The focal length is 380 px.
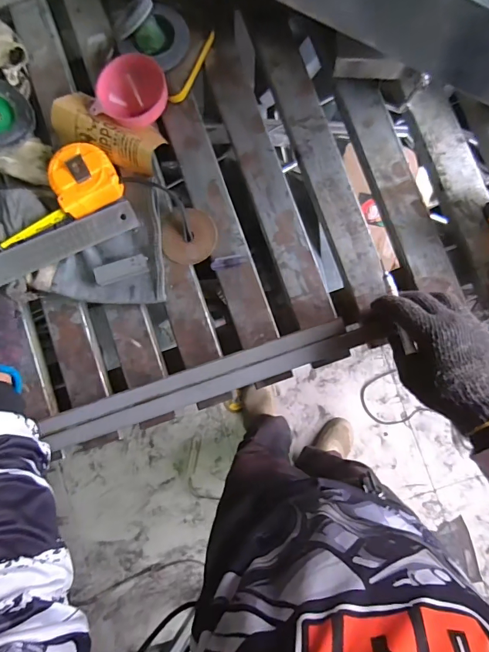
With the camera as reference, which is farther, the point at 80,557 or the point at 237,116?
the point at 80,557

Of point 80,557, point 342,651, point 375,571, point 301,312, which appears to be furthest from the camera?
point 80,557

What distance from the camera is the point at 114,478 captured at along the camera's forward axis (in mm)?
1318

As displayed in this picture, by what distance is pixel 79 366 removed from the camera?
0.49 metres

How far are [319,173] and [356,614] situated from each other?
0.45 metres

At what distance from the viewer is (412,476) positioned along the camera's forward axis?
4.123 ft

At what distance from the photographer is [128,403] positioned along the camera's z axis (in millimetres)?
468

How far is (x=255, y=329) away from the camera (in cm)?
48.1

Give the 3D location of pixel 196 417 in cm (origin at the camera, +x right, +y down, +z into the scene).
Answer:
(-16.2, 31.1, 129.4)

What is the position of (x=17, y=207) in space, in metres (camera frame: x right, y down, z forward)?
(-0.276, -0.145, 0.465)

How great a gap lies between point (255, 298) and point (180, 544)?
3.779 feet

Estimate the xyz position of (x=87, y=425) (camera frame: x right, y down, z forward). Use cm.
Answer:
(-19.3, 12.3, 46.9)

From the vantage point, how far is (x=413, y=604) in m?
0.26

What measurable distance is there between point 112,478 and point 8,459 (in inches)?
42.39

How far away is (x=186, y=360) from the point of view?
0.48m

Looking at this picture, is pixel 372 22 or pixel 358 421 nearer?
pixel 372 22

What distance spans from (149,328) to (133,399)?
0.09 meters

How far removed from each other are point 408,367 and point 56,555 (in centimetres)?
38.4

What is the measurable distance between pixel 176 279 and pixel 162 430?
93.5 centimetres

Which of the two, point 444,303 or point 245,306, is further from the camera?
point 245,306

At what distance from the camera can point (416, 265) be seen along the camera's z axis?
0.47 m

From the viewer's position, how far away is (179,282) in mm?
492

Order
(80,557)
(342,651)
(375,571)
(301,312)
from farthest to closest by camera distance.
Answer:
1. (80,557)
2. (301,312)
3. (375,571)
4. (342,651)
